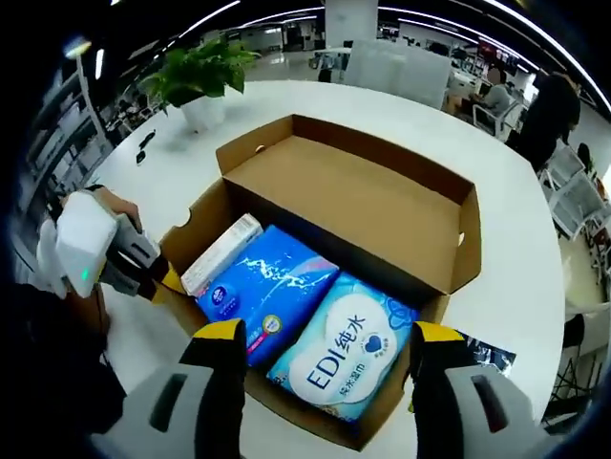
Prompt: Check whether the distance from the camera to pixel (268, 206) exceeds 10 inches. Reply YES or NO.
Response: NO.

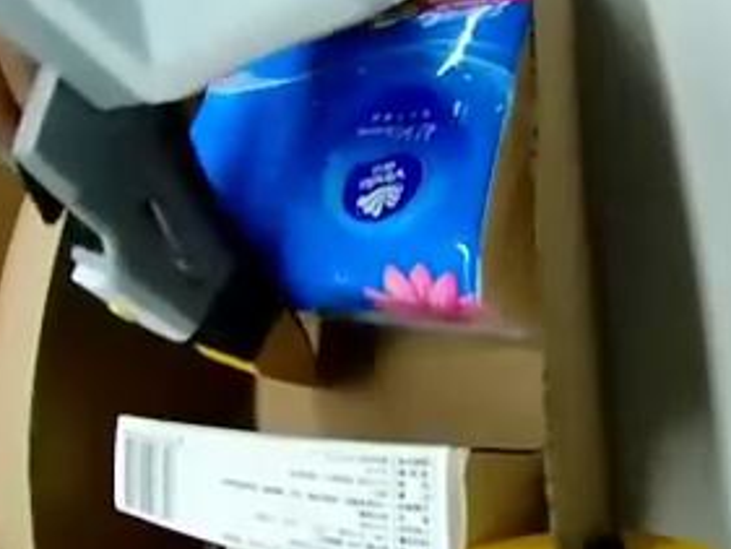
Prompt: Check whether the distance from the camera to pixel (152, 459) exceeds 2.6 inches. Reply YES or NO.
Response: YES.

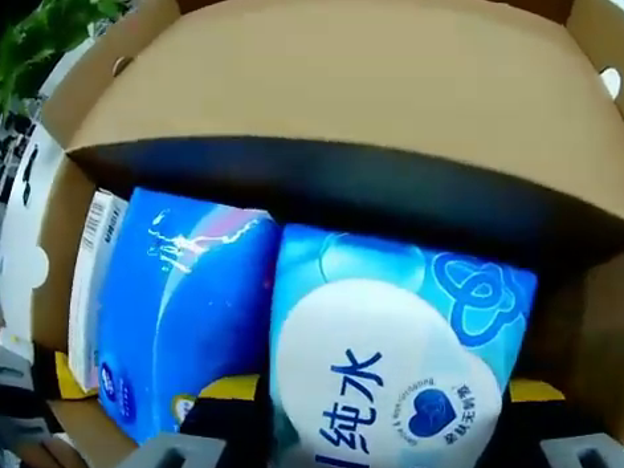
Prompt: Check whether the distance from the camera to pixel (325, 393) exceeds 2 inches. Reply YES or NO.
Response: YES.

